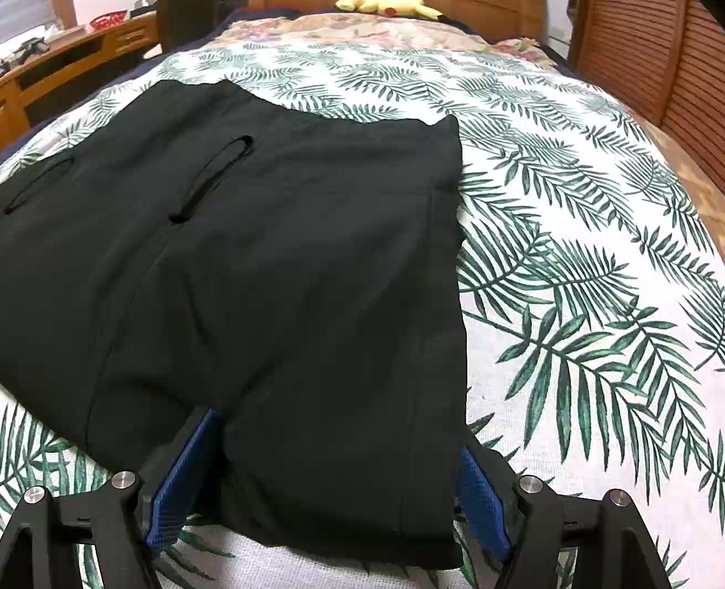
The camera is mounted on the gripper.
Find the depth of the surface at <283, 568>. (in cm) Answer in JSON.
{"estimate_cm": 7.8}
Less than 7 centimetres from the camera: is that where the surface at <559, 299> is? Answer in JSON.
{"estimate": false}
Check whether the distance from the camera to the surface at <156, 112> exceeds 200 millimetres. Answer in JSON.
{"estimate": true}
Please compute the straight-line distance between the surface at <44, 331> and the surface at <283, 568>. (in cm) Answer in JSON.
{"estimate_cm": 14.7}
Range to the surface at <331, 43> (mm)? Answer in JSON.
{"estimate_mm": 801}
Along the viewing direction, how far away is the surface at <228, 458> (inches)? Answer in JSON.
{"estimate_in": 3.8}
